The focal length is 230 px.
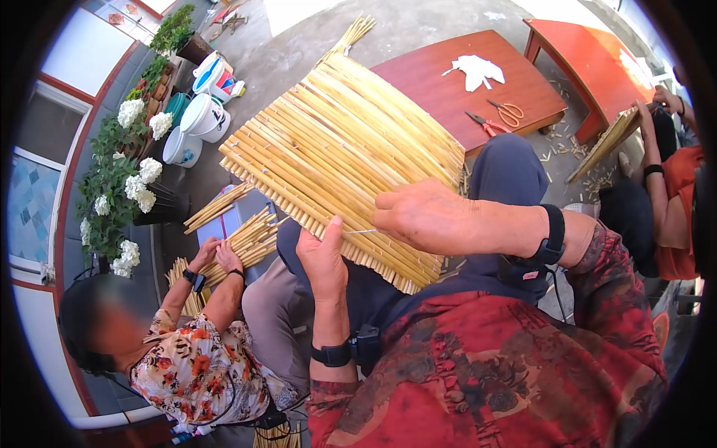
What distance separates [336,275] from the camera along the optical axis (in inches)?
11.20

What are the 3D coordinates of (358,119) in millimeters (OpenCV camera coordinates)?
(-1, -188, 394)

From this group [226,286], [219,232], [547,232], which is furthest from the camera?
[219,232]

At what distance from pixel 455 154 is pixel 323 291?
0.45 metres

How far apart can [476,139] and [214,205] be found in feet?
3.17

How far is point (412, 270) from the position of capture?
38.0cm

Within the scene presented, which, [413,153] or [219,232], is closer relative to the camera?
[413,153]

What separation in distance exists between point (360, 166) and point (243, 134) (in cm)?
18.8

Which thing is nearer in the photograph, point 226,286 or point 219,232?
point 226,286

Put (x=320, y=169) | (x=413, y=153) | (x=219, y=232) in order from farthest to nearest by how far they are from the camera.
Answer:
1. (x=219, y=232)
2. (x=413, y=153)
3. (x=320, y=169)

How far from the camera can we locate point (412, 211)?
0.21 meters

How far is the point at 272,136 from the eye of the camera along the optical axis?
0.29 m

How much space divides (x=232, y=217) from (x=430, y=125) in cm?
76.5

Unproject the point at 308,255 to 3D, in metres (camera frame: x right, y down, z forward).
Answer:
(-0.065, 0.043, 0.288)

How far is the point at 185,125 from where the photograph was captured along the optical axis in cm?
97.7

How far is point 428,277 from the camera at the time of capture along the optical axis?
398 millimetres

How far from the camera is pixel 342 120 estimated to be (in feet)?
1.21

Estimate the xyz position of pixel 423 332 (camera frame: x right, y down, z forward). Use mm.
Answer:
(89, 152, 283)

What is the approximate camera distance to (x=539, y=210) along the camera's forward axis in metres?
0.19

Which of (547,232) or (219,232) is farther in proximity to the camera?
(219,232)

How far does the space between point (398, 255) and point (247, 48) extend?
2.00 m

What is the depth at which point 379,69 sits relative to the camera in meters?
0.68

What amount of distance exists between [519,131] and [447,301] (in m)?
0.55
